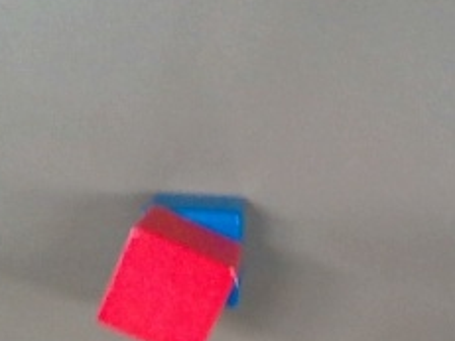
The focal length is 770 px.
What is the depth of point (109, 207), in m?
0.416
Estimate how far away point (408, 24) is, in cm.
38.7
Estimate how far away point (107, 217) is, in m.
0.417
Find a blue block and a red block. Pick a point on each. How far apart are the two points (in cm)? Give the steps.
Blue block: at (221, 213), depth ~ 37.6 cm
Red block: at (172, 278), depth ~ 33.4 cm
Difference in the image plane ~ 3.8 cm
Depth difference = 37.6 - 33.4 = 4.2 cm
Distance = sqrt(difference in the image plane**2 + depth difference**2) = sqrt(3.8**2 + 4.2**2) = 5.7 cm
